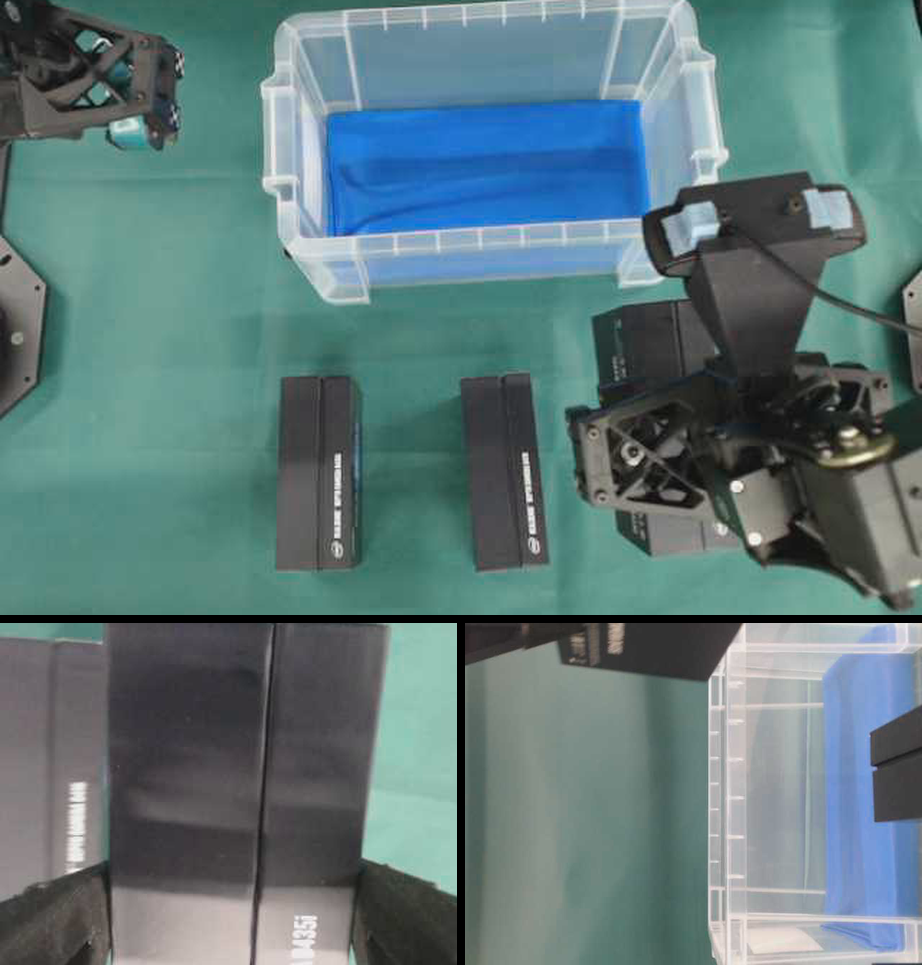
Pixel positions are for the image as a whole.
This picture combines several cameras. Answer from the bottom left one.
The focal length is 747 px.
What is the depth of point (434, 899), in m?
0.123
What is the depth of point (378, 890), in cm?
13.6
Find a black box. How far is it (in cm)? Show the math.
Location: (240, 792)
Opposite edges: (110, 835), (361, 835)
Span in the image = 361 - 110 = 251 px
True span ≈ 4.9 cm
Distance from the camera = focal length * true span / span in the image = 747 * 4.9 / 251 = 14.6 cm
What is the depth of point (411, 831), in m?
0.420
